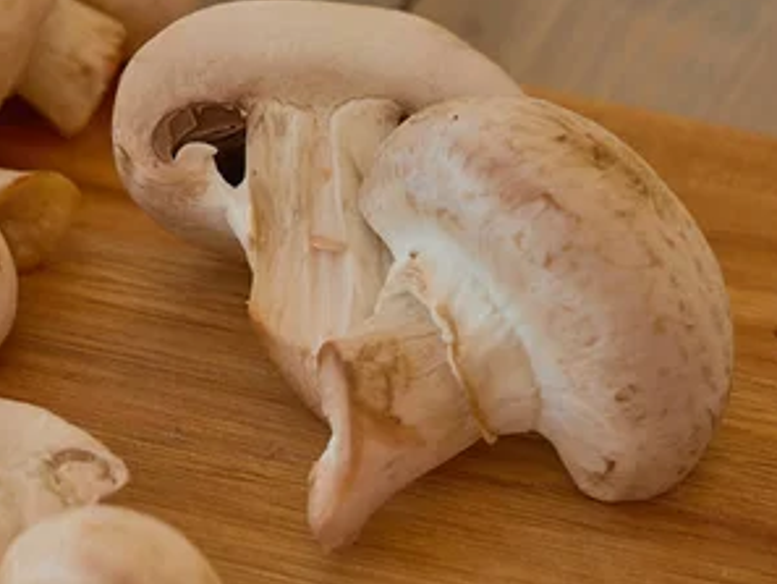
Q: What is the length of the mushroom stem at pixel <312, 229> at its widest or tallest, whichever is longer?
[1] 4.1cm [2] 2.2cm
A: 1
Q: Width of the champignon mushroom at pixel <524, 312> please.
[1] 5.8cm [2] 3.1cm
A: 1
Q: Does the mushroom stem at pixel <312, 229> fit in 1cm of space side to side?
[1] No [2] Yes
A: 1
